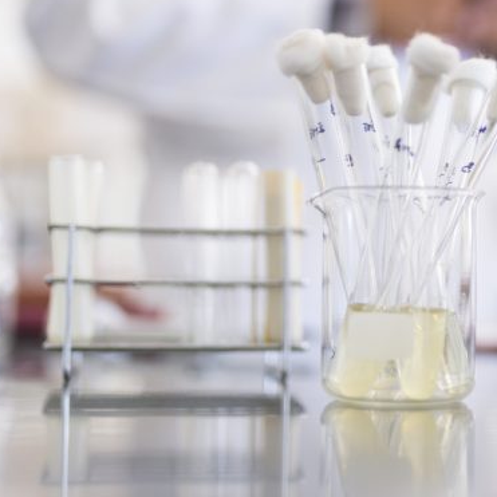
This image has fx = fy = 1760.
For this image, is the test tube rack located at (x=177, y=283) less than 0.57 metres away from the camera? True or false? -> false
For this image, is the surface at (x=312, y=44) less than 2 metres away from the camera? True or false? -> true
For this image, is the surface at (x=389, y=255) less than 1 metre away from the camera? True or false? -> true
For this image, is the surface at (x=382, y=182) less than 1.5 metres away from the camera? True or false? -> true
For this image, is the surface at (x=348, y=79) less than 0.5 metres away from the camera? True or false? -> false
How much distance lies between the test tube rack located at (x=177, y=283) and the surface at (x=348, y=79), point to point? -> ~15.1 centimetres
